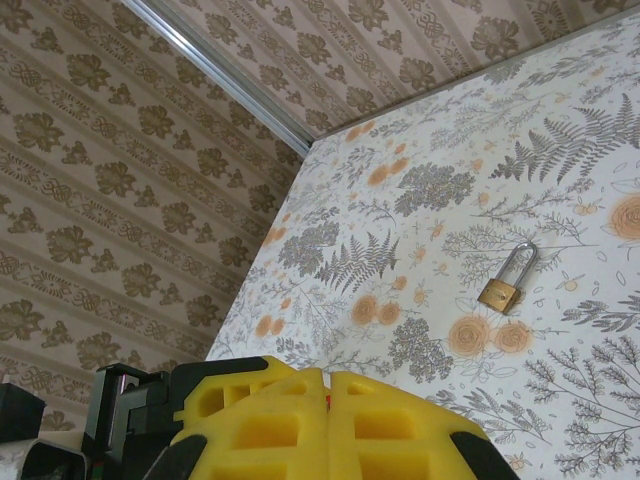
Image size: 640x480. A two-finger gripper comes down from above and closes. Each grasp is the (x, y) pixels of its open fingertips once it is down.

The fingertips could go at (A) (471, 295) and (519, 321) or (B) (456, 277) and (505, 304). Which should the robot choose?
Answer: A

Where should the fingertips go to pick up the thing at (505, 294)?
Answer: [[484, 269], [541, 300]]

